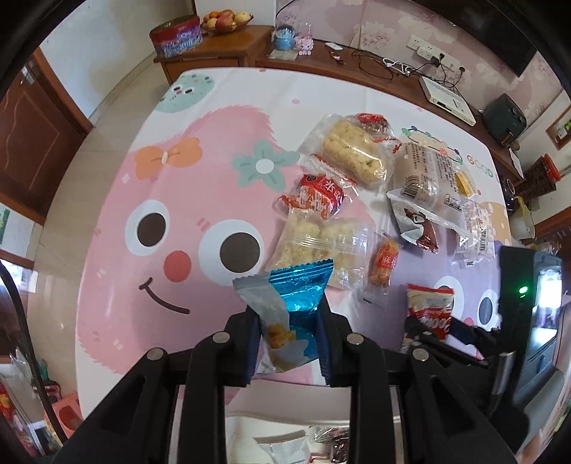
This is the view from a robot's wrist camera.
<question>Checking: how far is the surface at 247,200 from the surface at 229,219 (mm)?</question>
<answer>29</answer>
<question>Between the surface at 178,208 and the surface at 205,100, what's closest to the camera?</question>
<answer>surface at 178,208</answer>
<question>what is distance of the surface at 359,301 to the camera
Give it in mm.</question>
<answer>208</answer>
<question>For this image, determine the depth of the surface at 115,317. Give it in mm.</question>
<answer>193</answer>
